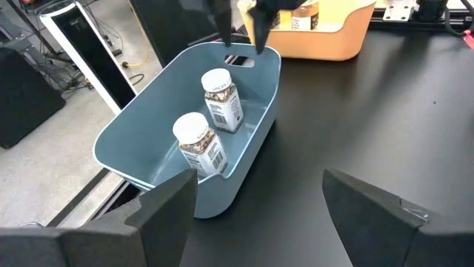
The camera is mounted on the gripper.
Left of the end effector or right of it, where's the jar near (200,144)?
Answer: left
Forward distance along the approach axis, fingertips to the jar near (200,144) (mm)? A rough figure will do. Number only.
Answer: 195
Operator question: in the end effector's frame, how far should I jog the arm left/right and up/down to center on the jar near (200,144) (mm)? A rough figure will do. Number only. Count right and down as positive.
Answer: [-62, 62]
